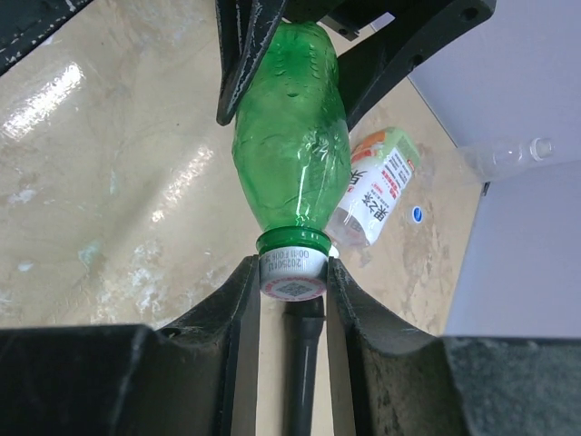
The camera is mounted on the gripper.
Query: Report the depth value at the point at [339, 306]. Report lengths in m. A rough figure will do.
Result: about 0.09 metres
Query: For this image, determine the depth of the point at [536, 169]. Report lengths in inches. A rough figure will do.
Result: about 30 inches
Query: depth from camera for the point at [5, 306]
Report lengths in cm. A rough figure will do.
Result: about 29 centimetres
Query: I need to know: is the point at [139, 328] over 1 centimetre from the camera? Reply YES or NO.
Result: YES
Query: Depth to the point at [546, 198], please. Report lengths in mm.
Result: about 710 millimetres
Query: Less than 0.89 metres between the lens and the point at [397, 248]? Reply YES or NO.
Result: YES
